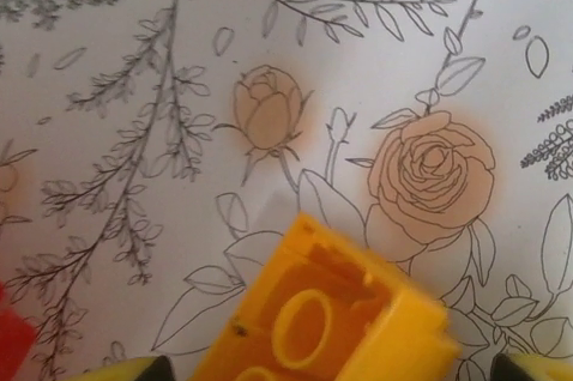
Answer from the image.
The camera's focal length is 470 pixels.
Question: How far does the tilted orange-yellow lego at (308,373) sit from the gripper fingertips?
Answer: 0.9 in

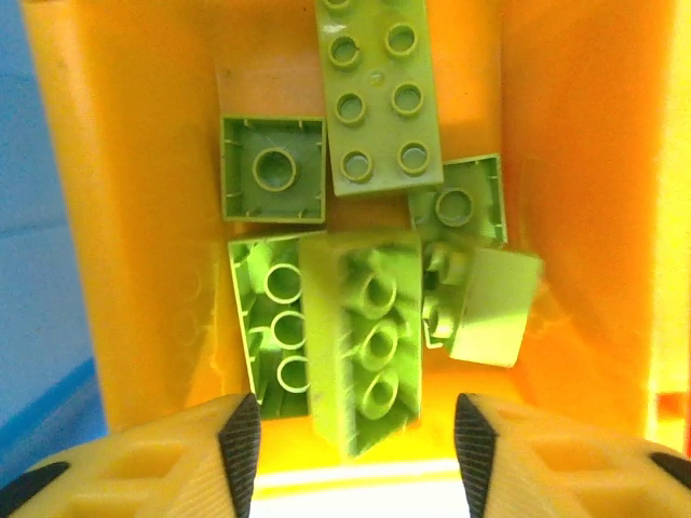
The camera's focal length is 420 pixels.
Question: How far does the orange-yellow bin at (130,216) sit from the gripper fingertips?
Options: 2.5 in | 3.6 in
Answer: 2.5 in

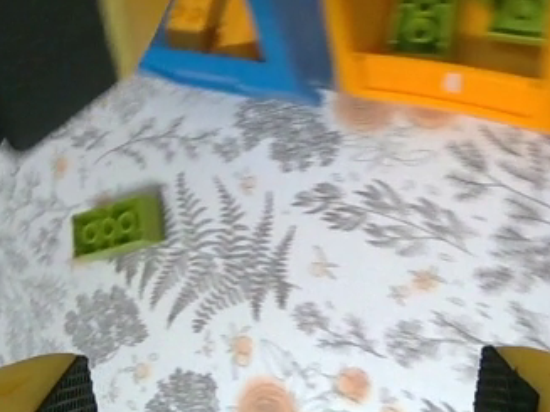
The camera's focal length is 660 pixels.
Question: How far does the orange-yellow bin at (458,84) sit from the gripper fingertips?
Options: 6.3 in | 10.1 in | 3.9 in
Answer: 10.1 in

